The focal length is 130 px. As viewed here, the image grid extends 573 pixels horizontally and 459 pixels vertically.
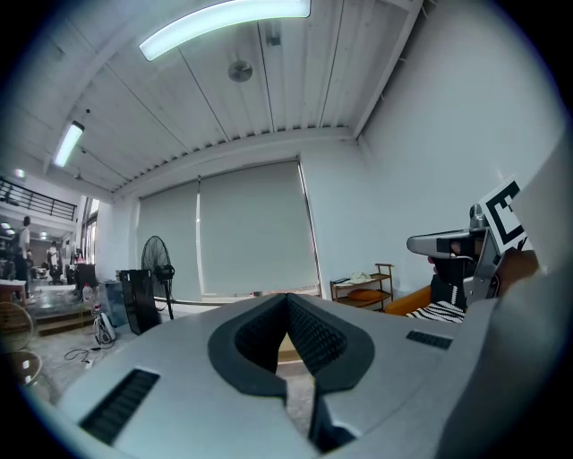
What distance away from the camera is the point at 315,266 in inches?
80.17

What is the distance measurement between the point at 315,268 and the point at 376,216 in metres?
1.275

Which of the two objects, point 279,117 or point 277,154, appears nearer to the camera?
point 279,117

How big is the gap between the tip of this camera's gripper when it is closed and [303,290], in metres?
2.216

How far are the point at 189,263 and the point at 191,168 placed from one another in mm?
1790

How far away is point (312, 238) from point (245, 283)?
1272 millimetres

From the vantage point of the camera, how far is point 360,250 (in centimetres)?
185.3

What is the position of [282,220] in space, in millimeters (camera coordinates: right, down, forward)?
(-89, -91, 2180)

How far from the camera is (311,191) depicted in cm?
203.9

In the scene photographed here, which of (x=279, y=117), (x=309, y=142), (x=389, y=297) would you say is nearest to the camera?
(x=389, y=297)

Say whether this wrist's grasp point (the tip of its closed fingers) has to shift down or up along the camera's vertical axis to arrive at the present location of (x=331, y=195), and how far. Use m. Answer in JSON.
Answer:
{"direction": "up", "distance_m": 0.513}

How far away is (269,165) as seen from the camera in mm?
2372

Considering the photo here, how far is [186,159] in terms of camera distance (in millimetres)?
2111

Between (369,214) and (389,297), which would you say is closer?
(389,297)

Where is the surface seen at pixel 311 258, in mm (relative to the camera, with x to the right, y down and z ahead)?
(358, 511, 2060)

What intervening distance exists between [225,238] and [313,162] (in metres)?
1.954

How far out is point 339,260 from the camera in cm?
183.3

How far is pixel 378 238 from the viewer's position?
1.879 meters

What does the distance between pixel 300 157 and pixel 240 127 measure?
1.144m

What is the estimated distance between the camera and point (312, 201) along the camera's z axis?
6.592ft

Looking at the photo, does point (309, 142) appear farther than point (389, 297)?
Yes

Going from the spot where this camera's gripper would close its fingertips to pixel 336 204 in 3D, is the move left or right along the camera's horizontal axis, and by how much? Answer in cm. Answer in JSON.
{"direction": "right", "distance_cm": 72.3}

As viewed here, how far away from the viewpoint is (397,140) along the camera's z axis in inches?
56.76

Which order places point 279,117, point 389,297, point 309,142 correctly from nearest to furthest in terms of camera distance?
1. point 389,297
2. point 279,117
3. point 309,142

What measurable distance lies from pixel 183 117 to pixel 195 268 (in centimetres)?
245.6

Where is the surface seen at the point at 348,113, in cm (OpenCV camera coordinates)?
(105.7, -195.9, 185.8)

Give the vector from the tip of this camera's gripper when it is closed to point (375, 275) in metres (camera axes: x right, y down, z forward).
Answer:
(1.208, 0.642, 1.532)
